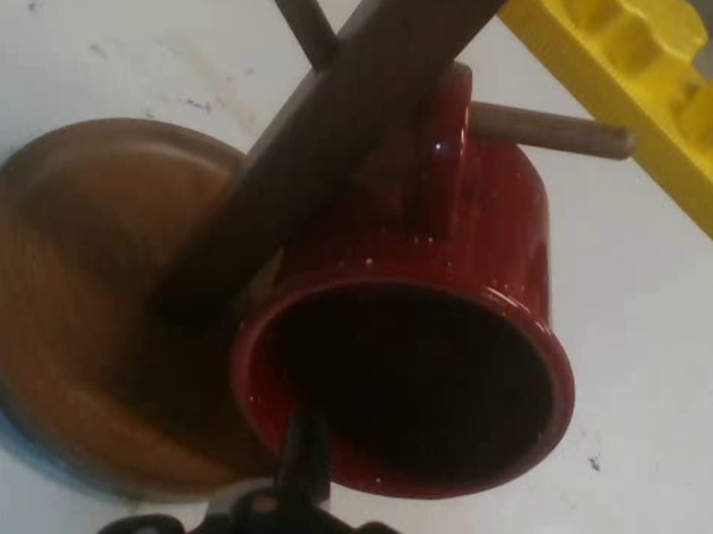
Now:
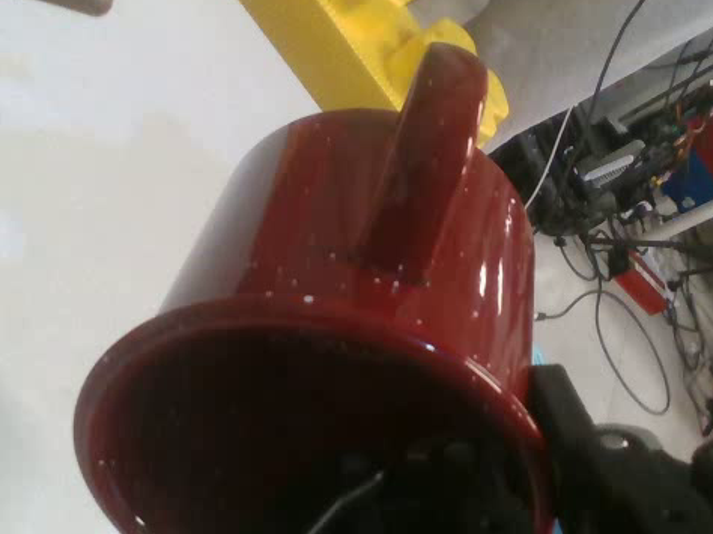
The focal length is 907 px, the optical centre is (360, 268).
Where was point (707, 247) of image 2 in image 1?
out of view
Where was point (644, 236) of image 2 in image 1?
out of view
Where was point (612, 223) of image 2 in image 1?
out of view
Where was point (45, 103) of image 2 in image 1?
hidden
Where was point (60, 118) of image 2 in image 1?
hidden
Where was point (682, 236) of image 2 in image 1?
out of view
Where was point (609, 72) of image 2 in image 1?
out of view
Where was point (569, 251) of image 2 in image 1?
out of view
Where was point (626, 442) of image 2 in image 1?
on the gripper
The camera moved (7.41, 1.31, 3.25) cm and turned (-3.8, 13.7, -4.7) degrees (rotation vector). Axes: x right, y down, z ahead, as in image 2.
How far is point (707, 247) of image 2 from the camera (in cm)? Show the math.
Same point in image 1: out of view, so can't triangulate
Depth ≈ 257.6 cm
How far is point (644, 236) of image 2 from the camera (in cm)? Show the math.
Same point in image 1: out of view, so can't triangulate
Depth ≈ 233.8 cm
